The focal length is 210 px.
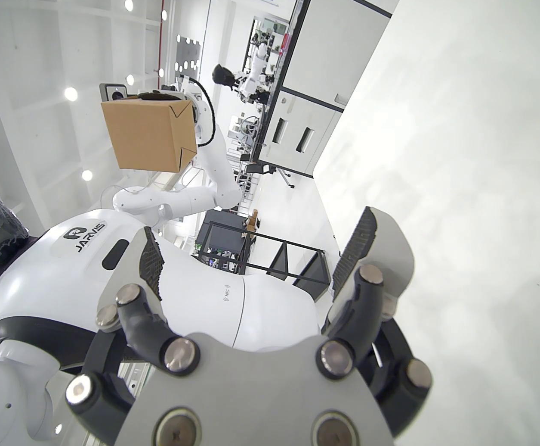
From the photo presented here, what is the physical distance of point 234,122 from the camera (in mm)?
5894

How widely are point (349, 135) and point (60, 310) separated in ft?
2.446

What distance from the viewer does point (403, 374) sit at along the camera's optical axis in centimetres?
6.4

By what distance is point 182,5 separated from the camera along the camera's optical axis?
4.694 meters

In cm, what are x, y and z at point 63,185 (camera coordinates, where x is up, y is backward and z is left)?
(84.1, -434.6, 476.5)

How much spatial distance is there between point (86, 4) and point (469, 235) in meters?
6.600

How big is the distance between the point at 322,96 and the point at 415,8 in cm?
44.9

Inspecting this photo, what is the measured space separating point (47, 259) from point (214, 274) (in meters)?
0.298

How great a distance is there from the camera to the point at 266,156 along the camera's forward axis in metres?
1.084

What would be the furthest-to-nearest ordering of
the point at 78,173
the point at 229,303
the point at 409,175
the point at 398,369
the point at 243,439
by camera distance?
the point at 78,173, the point at 229,303, the point at 409,175, the point at 398,369, the point at 243,439

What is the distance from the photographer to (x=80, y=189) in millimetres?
4715

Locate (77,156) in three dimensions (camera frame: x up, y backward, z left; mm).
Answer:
(1514, -4346, 4451)

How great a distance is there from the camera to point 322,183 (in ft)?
2.327

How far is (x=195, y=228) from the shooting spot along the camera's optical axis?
5.502 meters

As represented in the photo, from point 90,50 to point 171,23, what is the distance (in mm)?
2400

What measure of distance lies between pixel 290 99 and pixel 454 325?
0.921 meters

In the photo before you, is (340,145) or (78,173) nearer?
(340,145)

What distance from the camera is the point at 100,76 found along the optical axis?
4.186m

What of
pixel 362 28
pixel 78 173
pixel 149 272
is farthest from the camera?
pixel 78 173

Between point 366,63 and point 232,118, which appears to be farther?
point 232,118

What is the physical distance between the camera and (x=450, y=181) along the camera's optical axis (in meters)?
0.285

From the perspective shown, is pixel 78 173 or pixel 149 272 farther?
pixel 78 173

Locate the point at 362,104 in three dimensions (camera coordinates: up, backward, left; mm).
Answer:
(339, -572, -263)
